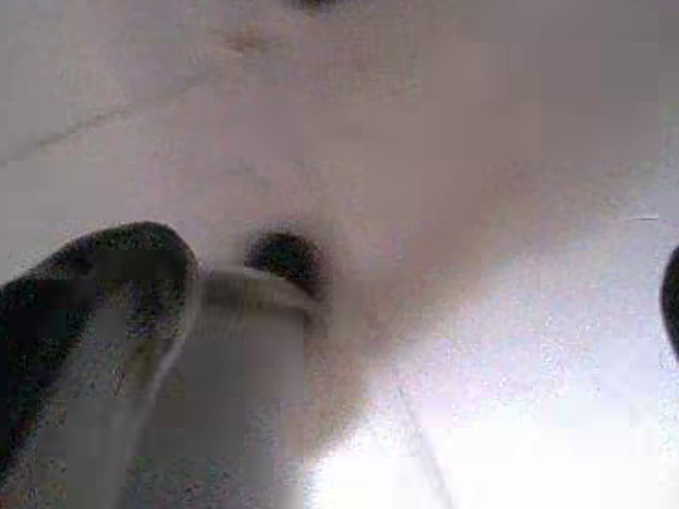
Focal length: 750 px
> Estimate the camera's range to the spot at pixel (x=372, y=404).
Depth: 63.3 centimetres.
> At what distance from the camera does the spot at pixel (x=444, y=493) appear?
Maybe 64.7 centimetres.
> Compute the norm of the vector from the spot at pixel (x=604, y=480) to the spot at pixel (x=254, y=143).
Estimated: 41.8 centimetres.
